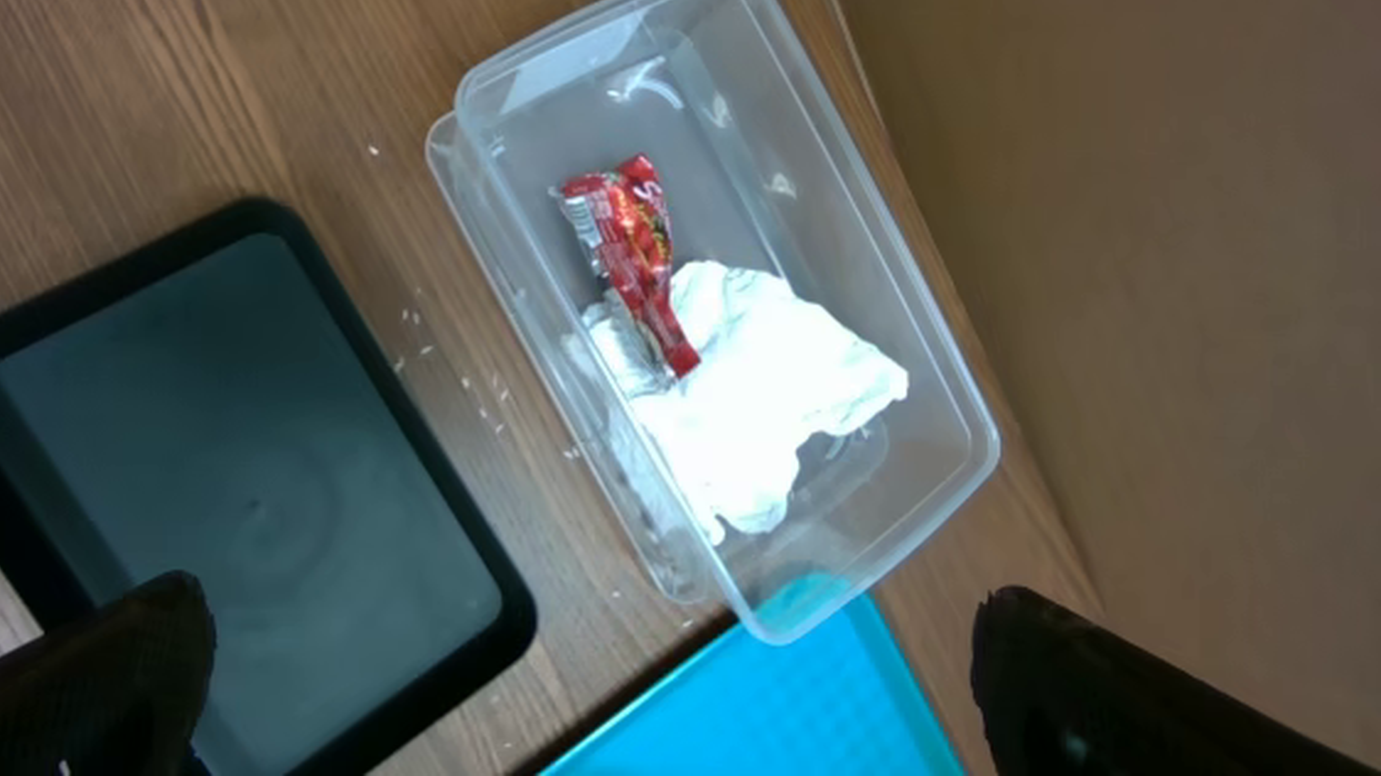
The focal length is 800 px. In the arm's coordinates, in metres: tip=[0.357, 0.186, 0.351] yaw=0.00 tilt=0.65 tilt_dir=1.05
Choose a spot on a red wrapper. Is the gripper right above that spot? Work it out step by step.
Red wrapper: at (613, 200)
Going straight down, the gripper lands at: (355, 458)
Gap right in the image ≈ 0.135 m
Gap up in the image ≈ 0.150 m
Image right, in the arm's axes = (cos(yaw), sin(yaw)) = (cos(0.00), sin(0.00)) = (1.000, 0.000)
Image up, in the arm's axes = (-sin(yaw), cos(yaw)) = (0.000, 1.000)
Move = gap right * image right + gap up * image up = 0.135 * (1.000, 0.000) + 0.150 * (0.000, 1.000) = (0.135, 0.150) m
New position = tip + move = (0.357, 0.186) + (0.135, 0.150) = (0.492, 0.336) m
Length of the move = sqrt(0.135^2 + 0.150^2) = 0.202 m
Lined up (within 0.02 m)? 0.202 >= 0.02, so no
